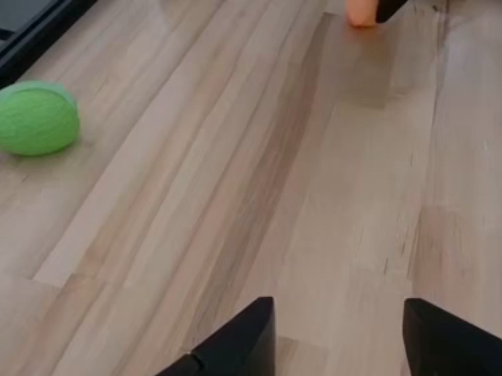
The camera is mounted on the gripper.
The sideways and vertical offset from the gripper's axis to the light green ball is 22.1 centimetres to the left and 2.9 centimetres up.
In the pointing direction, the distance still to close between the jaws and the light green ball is 24.5 centimetres.
